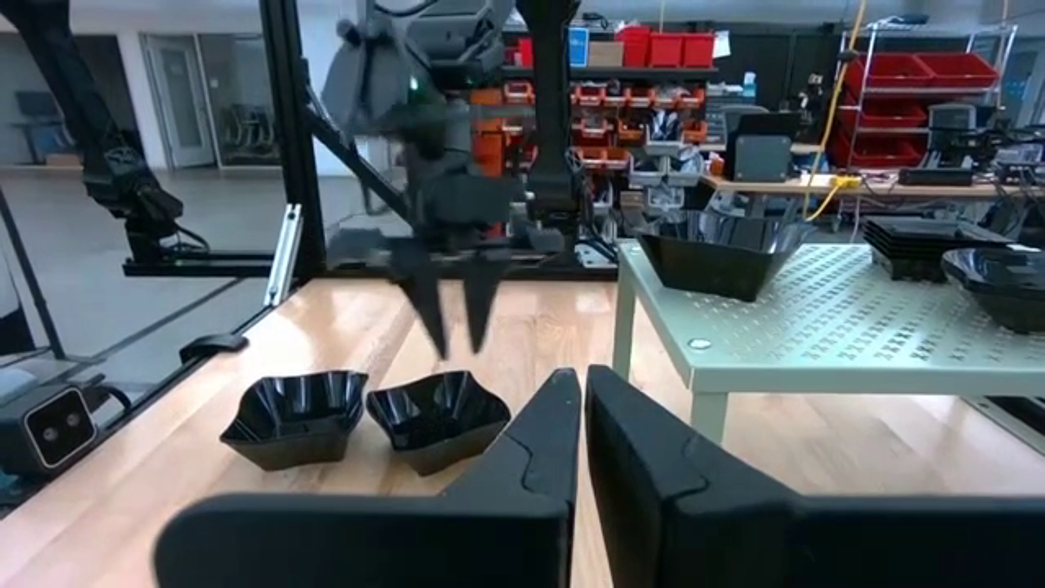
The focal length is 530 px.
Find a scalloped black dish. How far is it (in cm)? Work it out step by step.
Pixel: (441, 415)
Edge pixels: (389, 438), (491, 395)
Size in pixels = sqrt((491 - 389)**2 + (438 - 395)**2) = 111 px
True size ~ 8.1 cm
Distance = focal length * true size / size in pixels = 530 * 8.1 / 111 = 38.7 cm
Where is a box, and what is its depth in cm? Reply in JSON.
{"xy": [604, 49], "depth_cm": 226.5}
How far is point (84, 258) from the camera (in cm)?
345.5
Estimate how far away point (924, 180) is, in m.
2.464
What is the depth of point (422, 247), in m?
0.390
